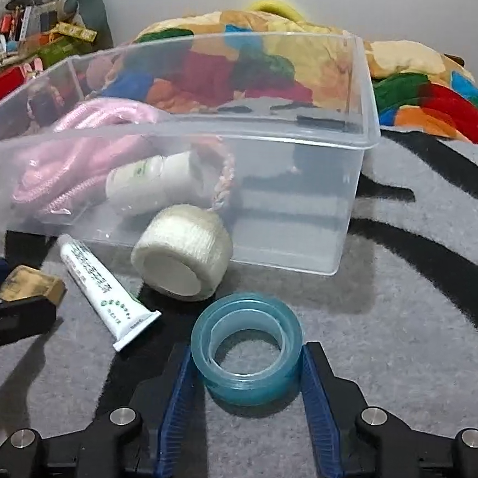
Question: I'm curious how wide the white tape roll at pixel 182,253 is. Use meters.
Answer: Approximately 0.04m.

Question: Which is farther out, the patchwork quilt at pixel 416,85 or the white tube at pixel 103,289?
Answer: The patchwork quilt is the more distant one.

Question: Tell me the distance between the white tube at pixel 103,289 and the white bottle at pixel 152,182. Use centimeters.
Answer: approx 5cm

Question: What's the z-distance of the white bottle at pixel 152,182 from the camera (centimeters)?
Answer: I'd say 13cm.

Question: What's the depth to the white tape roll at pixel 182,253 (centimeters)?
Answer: About 12cm from the camera.

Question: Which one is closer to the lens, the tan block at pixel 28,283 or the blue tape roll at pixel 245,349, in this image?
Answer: The blue tape roll sits closer.

